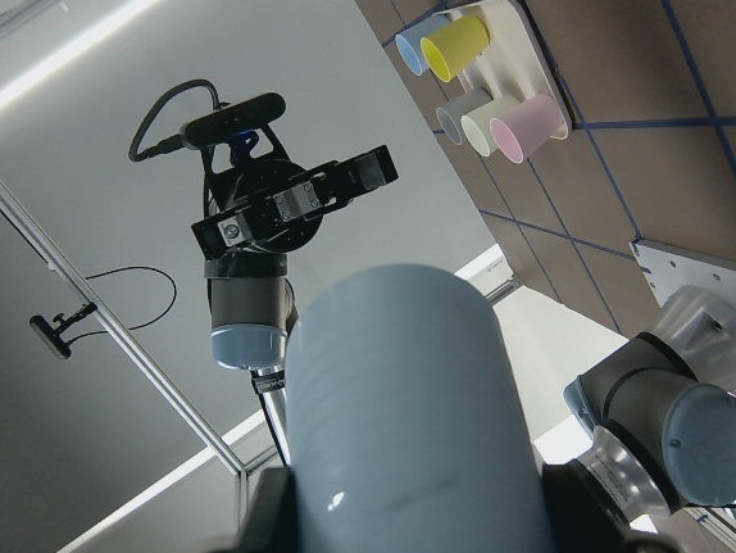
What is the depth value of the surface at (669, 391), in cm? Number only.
60.1
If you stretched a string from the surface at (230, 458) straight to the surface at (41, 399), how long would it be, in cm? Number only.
114.0
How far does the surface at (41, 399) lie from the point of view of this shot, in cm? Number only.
240.0
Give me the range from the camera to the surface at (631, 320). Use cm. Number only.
110.6
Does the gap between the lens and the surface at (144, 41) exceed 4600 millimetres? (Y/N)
N
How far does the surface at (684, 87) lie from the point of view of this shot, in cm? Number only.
60.4
